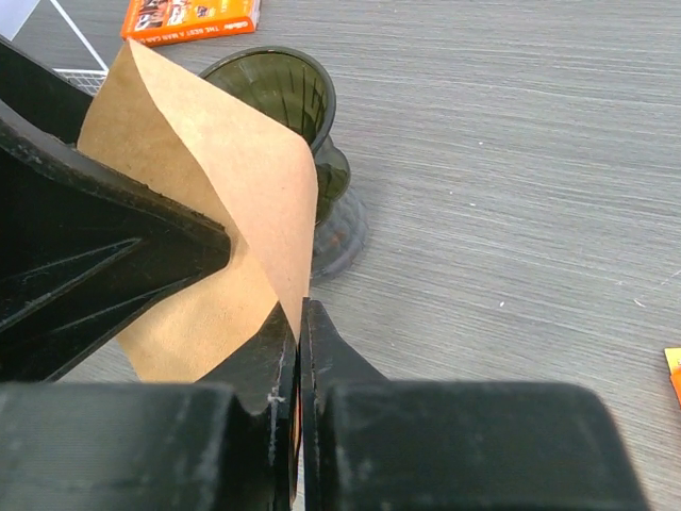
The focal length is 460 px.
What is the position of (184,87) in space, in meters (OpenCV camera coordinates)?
(-0.044, -0.047, 0.125)

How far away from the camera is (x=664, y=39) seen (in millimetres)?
439

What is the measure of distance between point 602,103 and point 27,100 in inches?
17.49

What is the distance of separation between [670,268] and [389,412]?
40.9cm

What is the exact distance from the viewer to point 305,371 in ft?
0.290

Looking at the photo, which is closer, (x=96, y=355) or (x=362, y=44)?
(x=96, y=355)

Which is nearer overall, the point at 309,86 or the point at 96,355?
the point at 309,86

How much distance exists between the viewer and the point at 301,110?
0.988 ft

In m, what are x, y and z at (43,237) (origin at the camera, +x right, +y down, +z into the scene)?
(-0.068, -0.004, 0.099)

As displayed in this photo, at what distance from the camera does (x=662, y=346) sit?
34.2 centimetres

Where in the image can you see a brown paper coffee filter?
(206, 160)

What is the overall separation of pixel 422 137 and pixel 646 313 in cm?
23.3

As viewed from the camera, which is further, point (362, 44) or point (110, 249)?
point (362, 44)

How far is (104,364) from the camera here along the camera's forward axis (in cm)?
41.2

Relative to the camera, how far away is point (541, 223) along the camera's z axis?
393mm

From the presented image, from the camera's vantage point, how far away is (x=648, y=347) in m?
0.344

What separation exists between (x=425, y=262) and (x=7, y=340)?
32.9 cm

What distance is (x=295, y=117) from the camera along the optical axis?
310mm
